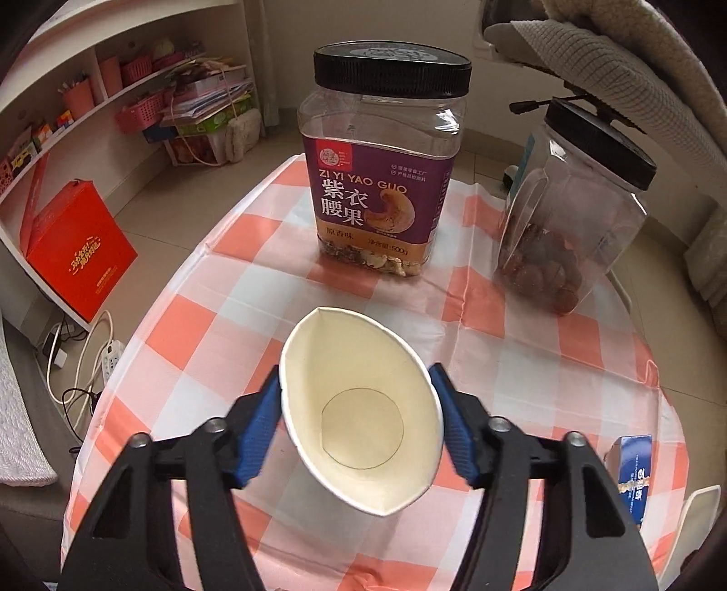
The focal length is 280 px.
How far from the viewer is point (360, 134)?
132mm

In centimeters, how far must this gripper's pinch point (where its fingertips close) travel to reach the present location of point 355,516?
9.5

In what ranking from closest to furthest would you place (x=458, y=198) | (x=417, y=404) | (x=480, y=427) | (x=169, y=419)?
(x=480, y=427) → (x=417, y=404) → (x=169, y=419) → (x=458, y=198)

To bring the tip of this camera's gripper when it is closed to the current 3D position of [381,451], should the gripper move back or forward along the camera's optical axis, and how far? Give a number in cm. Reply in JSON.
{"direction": "forward", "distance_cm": 1.9}

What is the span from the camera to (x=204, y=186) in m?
0.805

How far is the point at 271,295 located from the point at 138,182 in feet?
3.864

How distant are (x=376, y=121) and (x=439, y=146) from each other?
36 mm

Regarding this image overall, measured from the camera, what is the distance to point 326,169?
159mm

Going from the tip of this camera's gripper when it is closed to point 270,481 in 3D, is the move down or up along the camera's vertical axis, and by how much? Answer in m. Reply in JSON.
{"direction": "down", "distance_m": 0.079}

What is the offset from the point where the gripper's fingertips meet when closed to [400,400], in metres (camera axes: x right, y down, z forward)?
(0.022, 0.014, 0.001)

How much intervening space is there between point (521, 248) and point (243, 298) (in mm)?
229

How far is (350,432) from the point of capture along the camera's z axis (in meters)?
0.159

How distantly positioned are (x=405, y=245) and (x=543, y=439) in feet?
0.512

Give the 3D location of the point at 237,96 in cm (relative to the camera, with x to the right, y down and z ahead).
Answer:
(-42.9, -72.9, 73.3)

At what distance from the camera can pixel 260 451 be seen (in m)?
0.076

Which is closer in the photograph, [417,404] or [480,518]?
[480,518]

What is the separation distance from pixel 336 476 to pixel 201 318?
0.177m

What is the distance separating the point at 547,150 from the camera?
0.428 feet

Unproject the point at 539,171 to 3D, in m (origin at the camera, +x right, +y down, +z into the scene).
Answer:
(0.121, -0.087, 0.143)

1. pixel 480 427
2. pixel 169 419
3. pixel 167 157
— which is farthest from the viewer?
pixel 167 157

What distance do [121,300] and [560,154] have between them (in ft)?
2.852

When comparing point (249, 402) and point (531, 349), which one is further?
point (531, 349)

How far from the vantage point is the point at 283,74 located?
811 millimetres

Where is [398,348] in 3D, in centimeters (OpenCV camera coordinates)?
(1.6, 1.9, 11.1)

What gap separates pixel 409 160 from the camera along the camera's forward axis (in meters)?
0.137

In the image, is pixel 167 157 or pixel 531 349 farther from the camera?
pixel 167 157

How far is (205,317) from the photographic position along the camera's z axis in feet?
0.692
